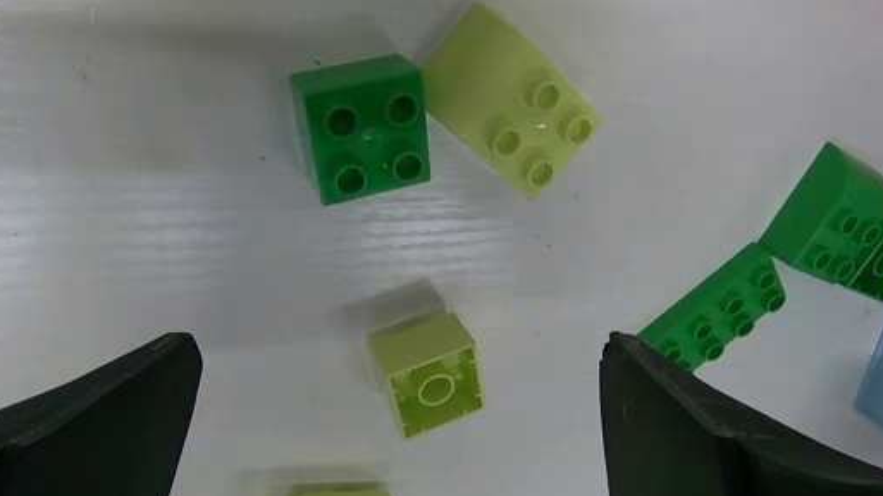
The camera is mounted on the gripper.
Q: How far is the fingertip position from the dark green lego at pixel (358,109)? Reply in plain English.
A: Measured at the fingertips, my distance to the dark green lego at pixel (358,109) is 6.2 centimetres.
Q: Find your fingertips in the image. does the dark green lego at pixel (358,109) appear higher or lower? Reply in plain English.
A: In the image, the dark green lego at pixel (358,109) appears higher than the fingertips.
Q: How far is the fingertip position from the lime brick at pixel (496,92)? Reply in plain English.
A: Measured at the fingertips, my distance to the lime brick at pixel (496,92) is 8.1 centimetres.
